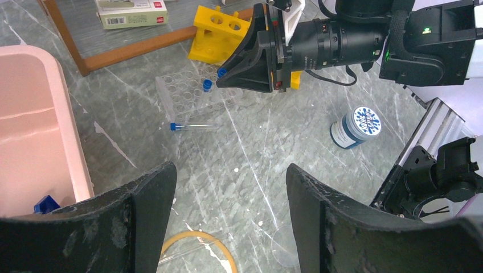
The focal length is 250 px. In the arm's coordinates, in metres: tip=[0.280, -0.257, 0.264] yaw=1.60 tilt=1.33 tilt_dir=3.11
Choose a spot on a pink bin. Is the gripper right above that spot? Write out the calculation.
Pink bin: pixel (43, 161)
Going straight down, the gripper lands at: (192, 216)
Gap right in the picture ≈ -0.216 m
Gap up in the picture ≈ 0.062 m
Picture right, in the arm's axes = (cos(yaw), sin(yaw)) = (cos(1.60), sin(1.60)) = (-0.029, 1.000)
Picture up, in the arm's axes = (-sin(yaw), cos(yaw)) = (-1.000, -0.029)
Move = gap right · picture right + gap up · picture up = -0.216 · (-0.029, 1.000) + 0.062 · (-1.000, -0.029) = (-0.056, -0.218) m
Target = tip + move = (0.280, -0.257) + (-0.056, -0.218) = (0.224, -0.475) m
Distance to move = √((-0.056)² + (-0.218)²) = 0.225 m
Lined up (within 0.02 m)? 0.225 ≥ 0.02, so no
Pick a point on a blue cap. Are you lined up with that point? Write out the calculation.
Blue cap: pixel (222, 71)
Going straight down, the gripper lands at: (192, 216)
Gap right in the picture ≈ 0.013 m
Gap up in the picture ≈ 0.186 m
Picture right, in the arm's axes = (cos(yaw), sin(yaw)) = (cos(1.60), sin(1.60)) = (-0.029, 1.000)
Picture up, in the arm's axes = (-sin(yaw), cos(yaw)) = (-1.000, -0.029)
Move = gap right · picture right + gap up · picture up = 0.013 · (-0.029, 1.000) + 0.186 · (-1.000, -0.029) = (-0.186, 0.008) m
Target = tip + move = (0.280, -0.257) + (-0.186, 0.008) = (0.094, -0.249) m
Distance to move = √((-0.186)² + 0.008²) = 0.186 m
Lined up (within 0.02 m)? 0.186 ≥ 0.02, so no
